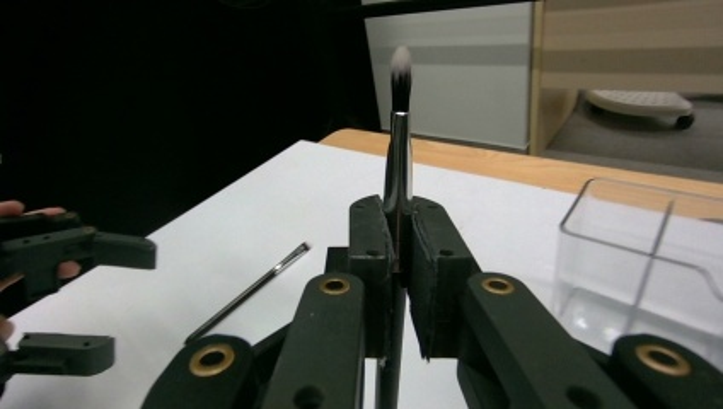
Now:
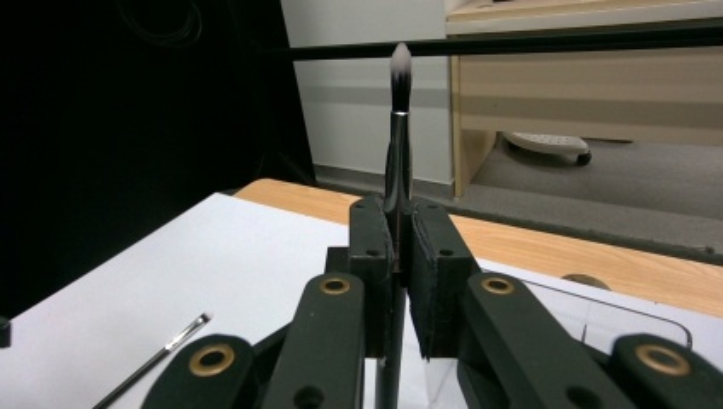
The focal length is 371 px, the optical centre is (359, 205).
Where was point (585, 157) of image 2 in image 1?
[687, 120]
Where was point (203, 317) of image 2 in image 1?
[304, 246]
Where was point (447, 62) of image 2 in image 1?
[530, 12]
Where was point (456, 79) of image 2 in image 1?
[538, 31]
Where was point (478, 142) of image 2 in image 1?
[557, 103]
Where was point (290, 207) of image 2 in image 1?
[375, 153]
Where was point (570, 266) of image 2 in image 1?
[702, 209]
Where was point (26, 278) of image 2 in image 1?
[127, 226]
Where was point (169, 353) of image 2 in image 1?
[275, 276]
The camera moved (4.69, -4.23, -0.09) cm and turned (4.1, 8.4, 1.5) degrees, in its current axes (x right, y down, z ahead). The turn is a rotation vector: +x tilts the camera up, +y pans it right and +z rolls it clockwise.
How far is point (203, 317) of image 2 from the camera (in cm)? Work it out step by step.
Same point in image 1: (304, 246)
Lens distortion: small
With the camera's turn undone = (304, 246) rotated by (-4.1, -8.4, -1.5) degrees = (247, 277)
Parallax in x = 247 - 203 = 44 px
Pixels from centre = 247 - 359 = -112 px
Depth = (focal length * move right - pixels from centre * move ahead) / parallax = (371 * 4.69 - (-112) * (-0.09)) / 44 = (1739.99 - 10.08) / 44 = 1729.91 / 44 = 39.3 cm
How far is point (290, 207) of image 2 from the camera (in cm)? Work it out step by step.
Same point in image 1: (375, 153)
Lens distortion: small
With the camera's turn undone = (375, 153) rotated by (-4.1, -8.4, -1.5) degrees = (320, 180)
Parallax in x = 320 - 290 = 30 px
Pixels from centre = 320 - 359 = -39 px
Depth = (focal length * move right - pixels from centre * move ahead) / parallax = (371 * 4.69 - (-39) * (-0.09)) / 30 = (1739.99 - 3.51) / 30 = 1736.48 / 30 = 57.9 cm
